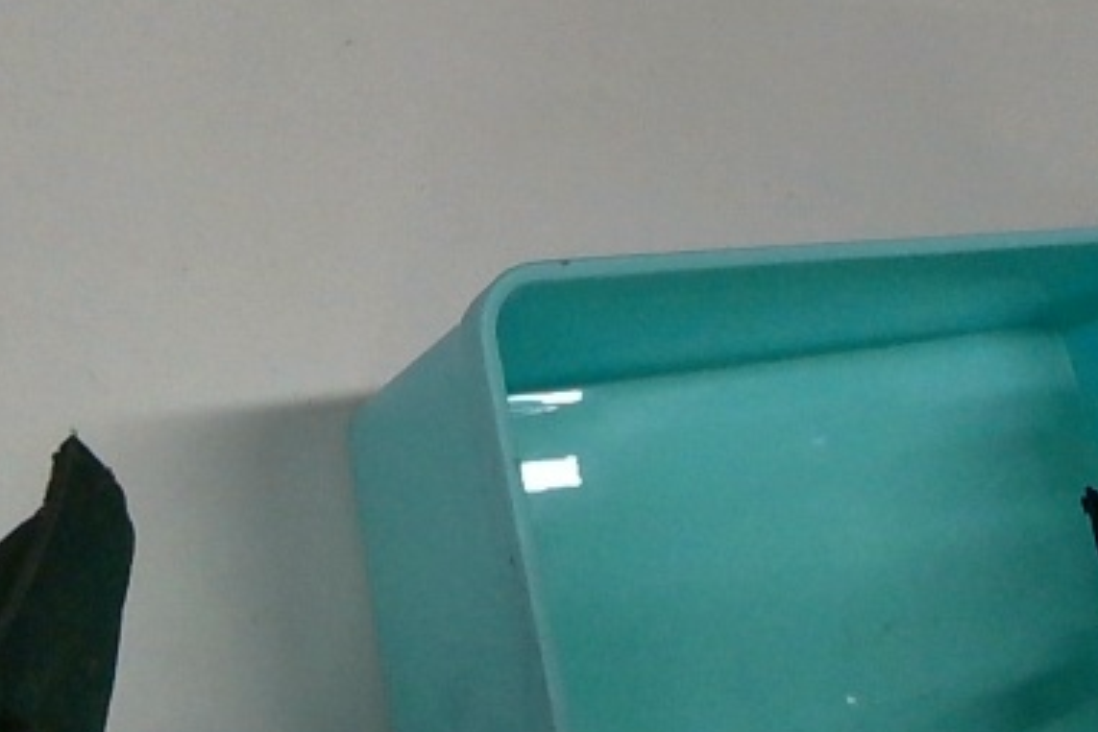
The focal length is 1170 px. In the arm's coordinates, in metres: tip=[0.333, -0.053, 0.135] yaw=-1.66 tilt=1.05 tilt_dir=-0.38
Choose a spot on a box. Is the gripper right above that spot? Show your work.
Box: at (747, 626)
Where the gripper would land: (177, 699)
Gap right in the picture ≈ 0.162 m
Gap up in the picture ≈ 0.021 m
Picture right, in the arm's axes = (cos(yaw), sin(yaw)) = (cos(-1.66), sin(-1.66)) = (-0.089, -0.996)
Picture up, in the arm's axes = (-sin(yaw), cos(yaw)) = (0.996, -0.089)
Move = gap right × picture right + gap up × picture up = 0.162 × (-0.089, -0.996) + 0.021 × (0.996, -0.089) = (0.006, -0.163) m
New position = tip + move = (0.333, -0.053) + (0.006, -0.163) = (0.339, -0.216) m
Distance to move = √(0.006² + (-0.163)²) = 0.163 m
Lined up (within 0.02 m)? 0.163 ≥ 0.02, so no
